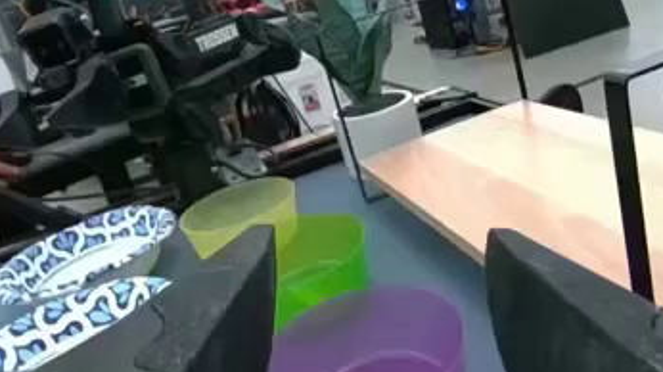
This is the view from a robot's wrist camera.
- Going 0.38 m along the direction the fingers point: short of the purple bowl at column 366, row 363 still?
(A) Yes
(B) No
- (B) No
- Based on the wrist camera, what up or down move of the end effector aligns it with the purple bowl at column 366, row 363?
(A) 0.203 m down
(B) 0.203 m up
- (A) 0.203 m down
